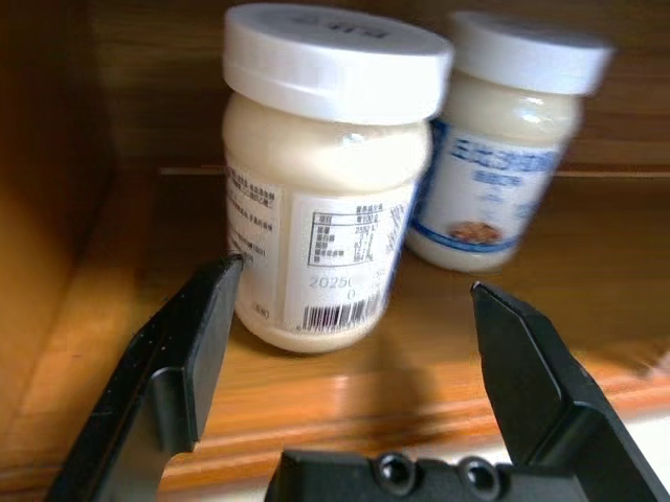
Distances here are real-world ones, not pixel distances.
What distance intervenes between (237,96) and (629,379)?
0.525ft

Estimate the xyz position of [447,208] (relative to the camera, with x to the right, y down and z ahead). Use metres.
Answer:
(0.046, -0.018, 0.168)

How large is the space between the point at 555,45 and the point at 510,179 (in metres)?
0.046

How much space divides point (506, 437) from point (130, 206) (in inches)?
7.04

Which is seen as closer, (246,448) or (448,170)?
(246,448)

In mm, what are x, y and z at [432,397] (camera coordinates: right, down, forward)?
(30, 45, 127)

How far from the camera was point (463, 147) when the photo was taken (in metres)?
0.153

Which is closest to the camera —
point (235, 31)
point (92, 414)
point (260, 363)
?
point (92, 414)

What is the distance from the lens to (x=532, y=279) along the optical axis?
185 mm

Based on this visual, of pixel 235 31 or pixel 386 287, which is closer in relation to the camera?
pixel 235 31

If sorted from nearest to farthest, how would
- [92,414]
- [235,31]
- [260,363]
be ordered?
[92,414]
[235,31]
[260,363]

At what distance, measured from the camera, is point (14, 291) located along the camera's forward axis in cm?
11.2

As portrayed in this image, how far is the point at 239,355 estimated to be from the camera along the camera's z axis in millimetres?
133

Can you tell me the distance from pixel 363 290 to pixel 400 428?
4.1 centimetres

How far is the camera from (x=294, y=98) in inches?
3.49

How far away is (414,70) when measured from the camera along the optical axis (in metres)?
0.090

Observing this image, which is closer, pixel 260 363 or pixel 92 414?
pixel 92 414

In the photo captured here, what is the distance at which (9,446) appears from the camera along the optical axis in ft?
0.336

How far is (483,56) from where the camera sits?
0.439 feet

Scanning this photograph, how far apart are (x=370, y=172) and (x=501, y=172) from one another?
0.077 metres

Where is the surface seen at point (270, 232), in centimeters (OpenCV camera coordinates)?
(-1.7, -0.5, 10.9)

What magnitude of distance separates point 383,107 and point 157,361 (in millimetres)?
68

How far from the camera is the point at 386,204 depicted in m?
0.107
